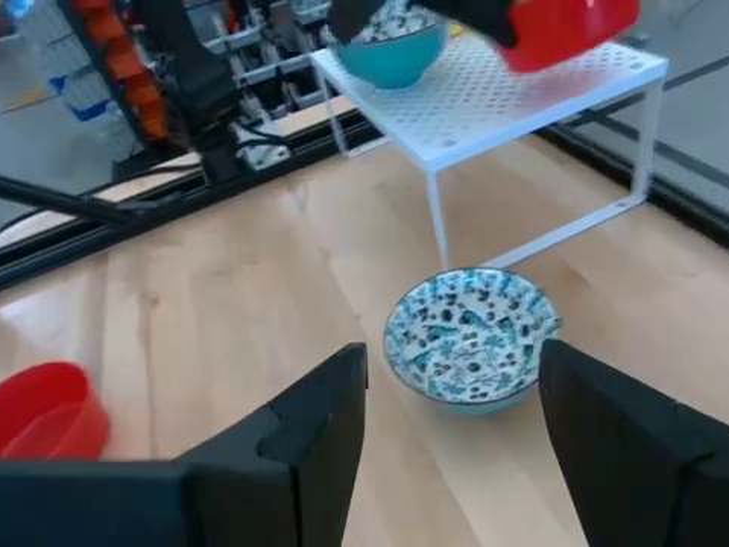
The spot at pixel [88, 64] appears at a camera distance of 251.6 cm.
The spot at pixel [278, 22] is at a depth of 218.5 cm.
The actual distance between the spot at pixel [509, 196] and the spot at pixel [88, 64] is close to 267.8 cm.
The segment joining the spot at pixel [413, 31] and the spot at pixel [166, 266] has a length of 37.4 cm.
